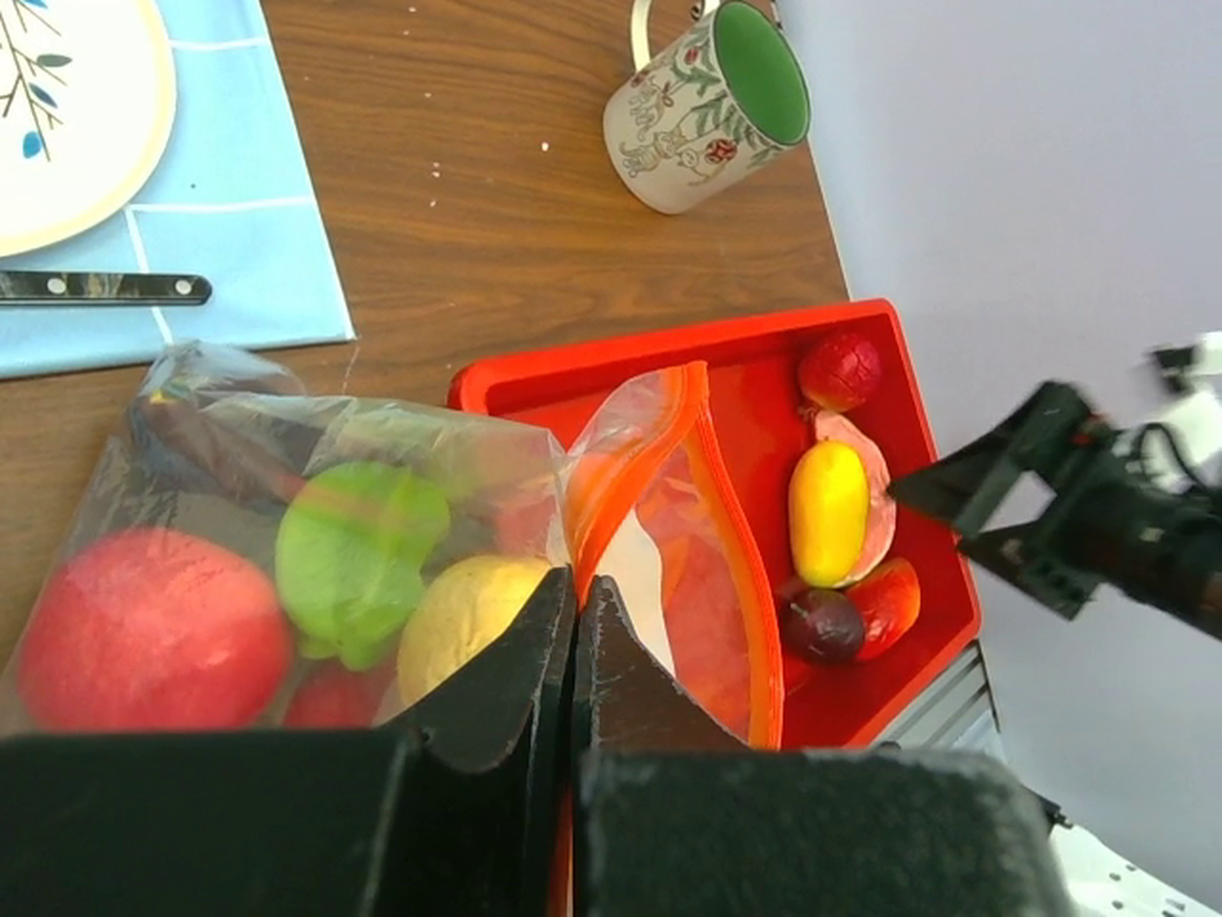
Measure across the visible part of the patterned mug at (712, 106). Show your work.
Physical size: about 14.3 cm
Edges: (606, 106), (808, 106)
Size in pixels = 808 - 606 = 202 px
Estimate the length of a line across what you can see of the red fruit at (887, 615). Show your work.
Physical size: about 6.3 cm
Edges: (880, 566), (892, 643)
Size in pixels = sqrt((892 - 880)^2 + (643 - 566)^2) = 78 px
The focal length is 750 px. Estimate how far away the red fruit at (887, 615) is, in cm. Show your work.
Distance from the camera = focal length * physical size / size in pixels = 750 * 6.3 / 78 = 60.6 cm
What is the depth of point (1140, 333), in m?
0.618
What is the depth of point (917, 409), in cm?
61.7
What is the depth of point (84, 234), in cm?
30.9
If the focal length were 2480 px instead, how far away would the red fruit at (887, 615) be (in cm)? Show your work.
Distance from the camera = focal length * physical size / size in pixels = 2480 * 6.3 / 78 = 200.3 cm
